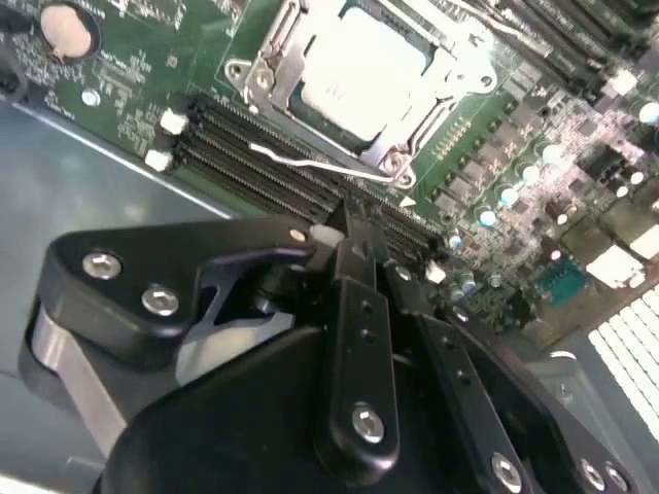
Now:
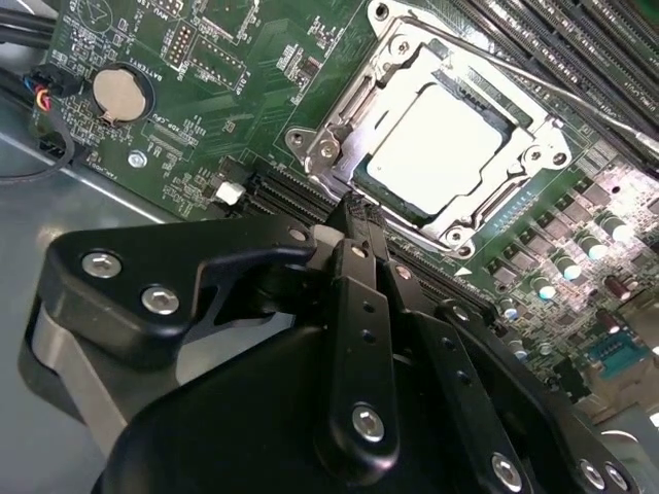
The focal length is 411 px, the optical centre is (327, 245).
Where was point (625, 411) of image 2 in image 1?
[569, 334]
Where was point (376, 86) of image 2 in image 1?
[300, 12]
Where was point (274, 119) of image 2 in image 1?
[213, 53]
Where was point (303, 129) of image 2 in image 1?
[240, 61]
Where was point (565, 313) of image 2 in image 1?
[511, 243]
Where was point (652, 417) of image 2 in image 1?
[590, 335]
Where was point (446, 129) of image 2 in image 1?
[371, 52]
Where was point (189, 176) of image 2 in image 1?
[141, 113]
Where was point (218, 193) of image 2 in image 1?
[163, 123]
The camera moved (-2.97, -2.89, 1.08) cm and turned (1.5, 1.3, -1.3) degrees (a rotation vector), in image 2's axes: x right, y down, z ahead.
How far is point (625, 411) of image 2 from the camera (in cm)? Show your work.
Same point in image 1: (569, 334)
Lens distortion: small
With the camera's turn undone = (569, 334) rotated by (-1.5, -1.3, 1.3) degrees = (556, 349)
Disparity in x = 556 - 625 = -69 px
Pixels from centre = 556 - 327 = 229 px
Depth = (focal length * move right - pixels from centre * move ahead) / disparity = (411 * (-2.97) - 229 * 1.08) / (-69) = (-1220.67 - 247.32) / (-69) = -1467.99 / (-69) = 21.3 cm
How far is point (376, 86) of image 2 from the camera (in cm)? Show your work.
Same point in image 1: (300, 12)
Lens distortion: small
With the camera's turn undone = (300, 12) rotated by (-1.5, -1.3, 1.3) degrees = (296, 25)
Disparity in x = 296 - 376 = -80 px
Pixels from centre = 296 - 327 = -31 px
Depth = (focal length * move right - pixels from centre * move ahead) / disparity = (411 * (-2.97) - (-31) * 1.08) / (-80) = (-1220.67 - (-33.48)) / (-80) = -1187.19 / (-80) = 14.8 cm
